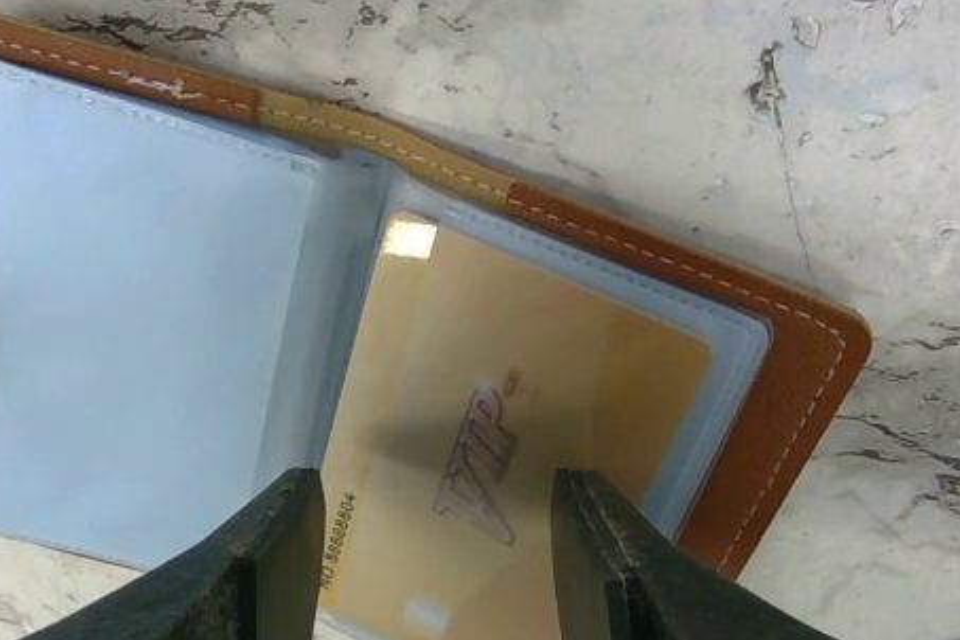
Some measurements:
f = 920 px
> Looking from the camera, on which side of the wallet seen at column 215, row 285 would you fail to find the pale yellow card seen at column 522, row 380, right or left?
left
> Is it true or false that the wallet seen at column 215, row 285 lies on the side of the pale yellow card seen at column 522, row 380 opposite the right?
true
